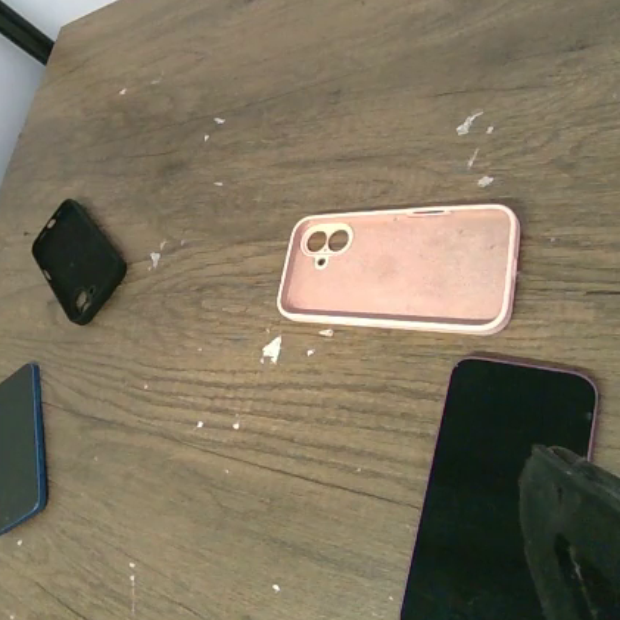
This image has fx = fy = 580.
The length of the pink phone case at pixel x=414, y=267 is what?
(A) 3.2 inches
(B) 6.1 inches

B

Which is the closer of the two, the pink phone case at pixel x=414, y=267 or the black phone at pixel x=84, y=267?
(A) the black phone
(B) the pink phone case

B

